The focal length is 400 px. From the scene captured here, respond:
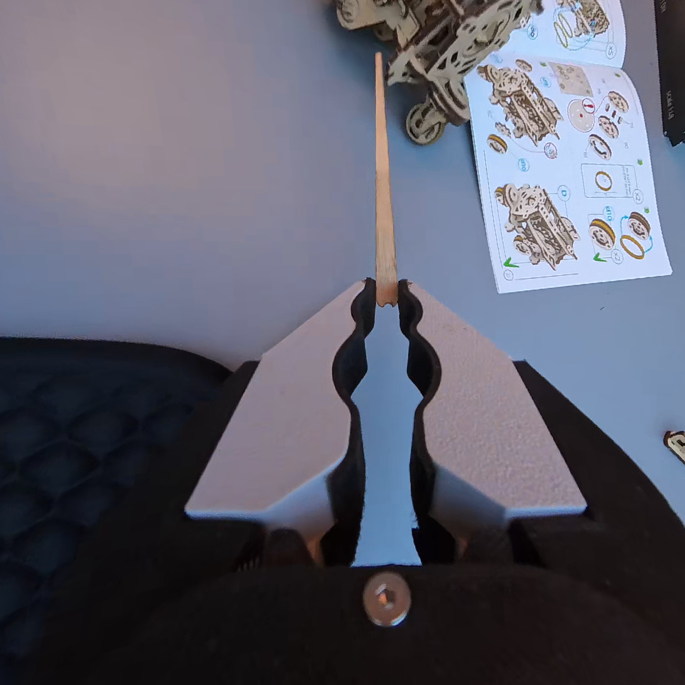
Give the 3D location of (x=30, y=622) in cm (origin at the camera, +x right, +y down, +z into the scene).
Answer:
(-9.0, 8.2, 14.0)

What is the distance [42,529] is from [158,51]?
0.192m

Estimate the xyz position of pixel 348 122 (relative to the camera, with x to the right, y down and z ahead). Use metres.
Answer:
(0.006, -0.114, 0.200)

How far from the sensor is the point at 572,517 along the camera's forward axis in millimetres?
61

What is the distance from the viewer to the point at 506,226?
0.704 ft

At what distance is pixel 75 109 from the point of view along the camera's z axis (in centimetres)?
17.4

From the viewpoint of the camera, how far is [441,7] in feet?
0.522

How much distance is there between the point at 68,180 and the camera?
0.562 ft

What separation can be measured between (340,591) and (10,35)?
9.19 inches

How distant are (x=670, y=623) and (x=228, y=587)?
0.056 m

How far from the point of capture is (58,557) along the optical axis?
0.143 metres

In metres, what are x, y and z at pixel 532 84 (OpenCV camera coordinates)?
(0.121, -0.162, 0.226)

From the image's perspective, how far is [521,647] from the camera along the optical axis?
46 millimetres

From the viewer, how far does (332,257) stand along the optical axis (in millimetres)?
191

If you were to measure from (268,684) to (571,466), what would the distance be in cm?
5.4

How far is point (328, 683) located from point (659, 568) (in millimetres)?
47

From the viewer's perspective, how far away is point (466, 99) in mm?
187
